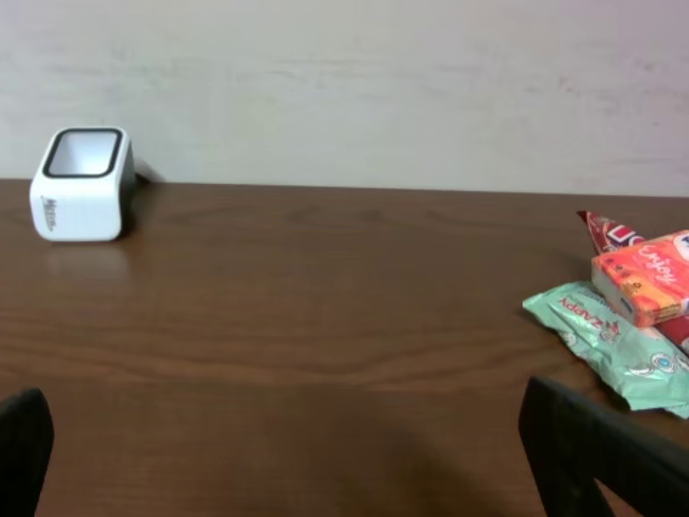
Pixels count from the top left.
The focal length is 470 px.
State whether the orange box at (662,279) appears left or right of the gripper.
right

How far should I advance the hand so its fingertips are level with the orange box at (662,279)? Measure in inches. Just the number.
8.4

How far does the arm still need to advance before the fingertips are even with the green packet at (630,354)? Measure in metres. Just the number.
0.188

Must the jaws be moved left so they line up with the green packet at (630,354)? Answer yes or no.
No.

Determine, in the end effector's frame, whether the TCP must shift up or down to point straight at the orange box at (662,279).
down

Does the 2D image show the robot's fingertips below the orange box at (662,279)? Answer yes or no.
Yes.

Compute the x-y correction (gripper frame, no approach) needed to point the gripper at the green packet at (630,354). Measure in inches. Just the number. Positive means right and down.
[9.4, 4.7]

